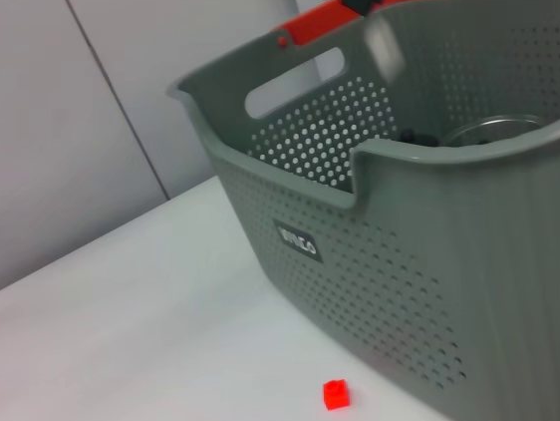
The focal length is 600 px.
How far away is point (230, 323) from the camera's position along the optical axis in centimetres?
51.6

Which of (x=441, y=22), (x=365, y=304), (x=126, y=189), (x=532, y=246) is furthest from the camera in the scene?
(x=126, y=189)

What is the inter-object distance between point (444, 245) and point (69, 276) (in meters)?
0.55

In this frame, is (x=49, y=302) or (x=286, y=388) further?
(x=49, y=302)

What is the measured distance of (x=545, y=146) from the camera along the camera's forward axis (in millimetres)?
207

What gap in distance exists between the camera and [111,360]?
53.1 centimetres

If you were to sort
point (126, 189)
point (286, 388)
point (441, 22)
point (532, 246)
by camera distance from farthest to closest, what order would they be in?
point (126, 189), point (441, 22), point (286, 388), point (532, 246)

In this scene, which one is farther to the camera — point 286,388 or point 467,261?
point 286,388

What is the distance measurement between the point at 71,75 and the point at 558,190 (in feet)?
2.10

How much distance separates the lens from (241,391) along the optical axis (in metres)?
0.44

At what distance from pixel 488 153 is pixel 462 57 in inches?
14.02

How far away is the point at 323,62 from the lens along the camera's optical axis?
84.1 centimetres

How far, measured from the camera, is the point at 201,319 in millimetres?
535

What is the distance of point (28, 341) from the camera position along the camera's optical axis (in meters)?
0.61

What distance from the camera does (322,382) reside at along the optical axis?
1.376 feet

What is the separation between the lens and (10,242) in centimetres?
76.3

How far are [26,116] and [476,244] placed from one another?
628mm

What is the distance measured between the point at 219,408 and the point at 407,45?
36.0 centimetres

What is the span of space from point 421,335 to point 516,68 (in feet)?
0.92

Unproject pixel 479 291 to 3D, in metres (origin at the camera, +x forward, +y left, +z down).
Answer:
(0.256, -0.085, 0.035)

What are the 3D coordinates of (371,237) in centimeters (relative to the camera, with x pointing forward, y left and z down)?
(30.2, -4.6, 1.4)

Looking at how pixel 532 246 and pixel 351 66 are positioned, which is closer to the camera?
pixel 532 246

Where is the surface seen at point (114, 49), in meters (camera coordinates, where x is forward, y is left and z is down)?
(0.747, 0.201, -0.195)
